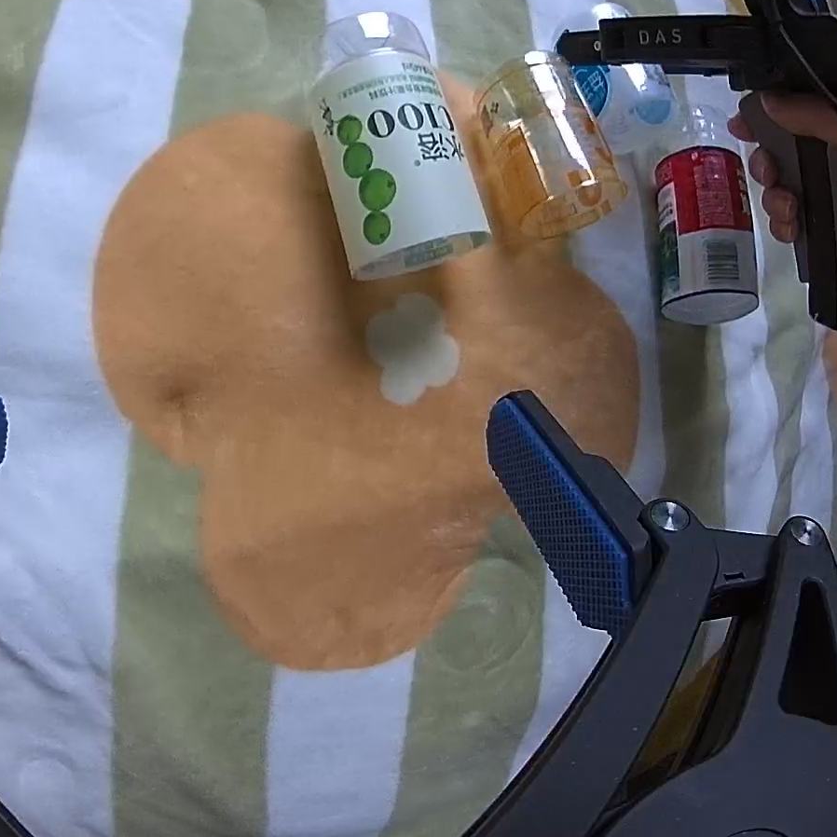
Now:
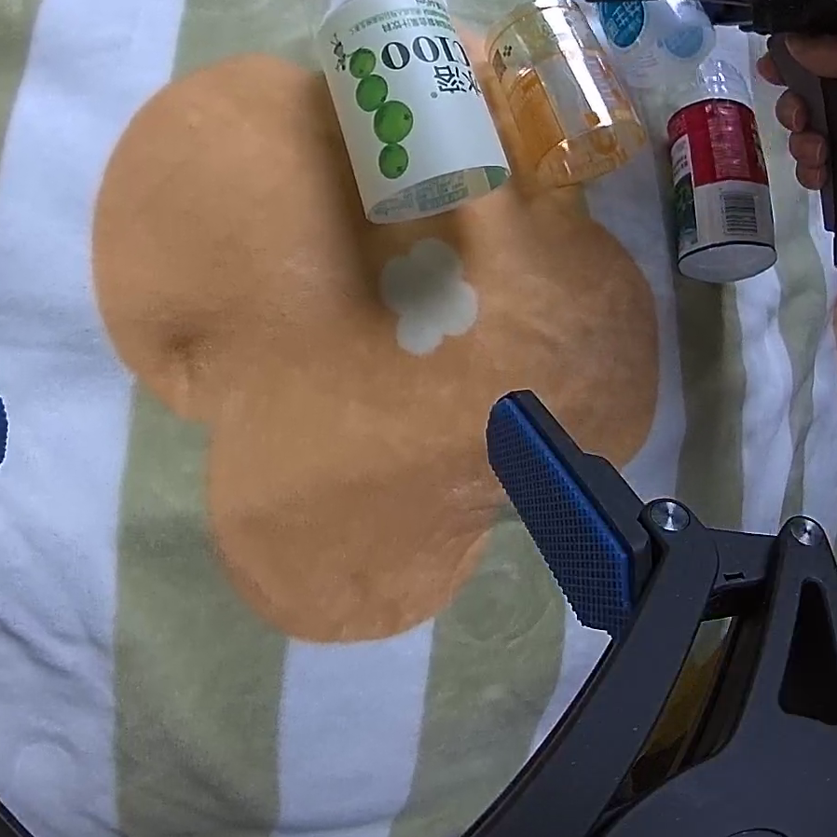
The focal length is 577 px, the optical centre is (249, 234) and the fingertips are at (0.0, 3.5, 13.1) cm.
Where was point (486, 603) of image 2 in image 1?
[465, 635]
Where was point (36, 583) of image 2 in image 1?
[41, 613]
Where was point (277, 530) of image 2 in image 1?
[265, 568]
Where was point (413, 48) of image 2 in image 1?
[398, 115]
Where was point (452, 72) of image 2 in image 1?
[436, 139]
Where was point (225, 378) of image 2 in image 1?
[216, 427]
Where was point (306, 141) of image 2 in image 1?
[296, 198]
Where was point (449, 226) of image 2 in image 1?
[433, 281]
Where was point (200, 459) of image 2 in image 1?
[193, 502]
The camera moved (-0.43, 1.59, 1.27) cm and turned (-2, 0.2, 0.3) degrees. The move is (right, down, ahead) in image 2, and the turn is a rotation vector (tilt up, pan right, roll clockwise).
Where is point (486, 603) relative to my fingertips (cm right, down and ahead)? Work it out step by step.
In image 1: (465, 635)
Lens distortion: significant, but it mostly cancels in the depth
With the camera's turn undone = (465, 635) rotated by (2, -0.2, -0.3) degrees = (460, 604)
Shift in x = 460 − 486 = -26 px
Pixels from centre = 460 − 249 = 211 px
Depth = (focal length × move right − pixels from centre × move ahead) / shift = (577 × (-0.43) − 211 × 1.27) / (-26) = (-248.11 − 267.97) / (-26) = -516.08 / (-26) = 19.8 cm
Right of the camera ≈ 10.4 cm
Down from the camera ≈ 16.2 cm
From the fingertips = (right, down, depth) − fingertips = (10.4, 16.2, 19.8) − (0.0, 3.5, 13.1) = (10.4, 12.7, 6.7) cm
Between the fingers? no
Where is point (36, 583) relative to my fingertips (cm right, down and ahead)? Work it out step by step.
In image 1: (41, 613)
Lens distortion: too large to triangulate
Depth by eye ≈ 18.5 cm
Right of the camera ≈ -8.4 cm
Down from the camera ≈ 13.8 cm
From the fingertips = (right, down, depth) − fingertips = (-8.4, 13.8, 18.5) − (0.0, 3.5, 13.1) = (-8.4, 10.3, 5.4) cm
Between the fingers? no
